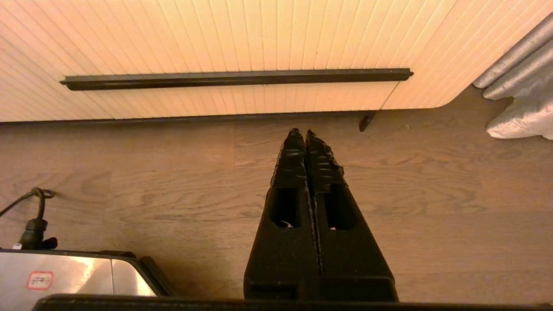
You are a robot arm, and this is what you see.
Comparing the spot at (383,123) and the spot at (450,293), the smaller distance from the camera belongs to the spot at (450,293).
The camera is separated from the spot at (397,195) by 25.4 inches.
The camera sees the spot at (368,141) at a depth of 27.2 inches.
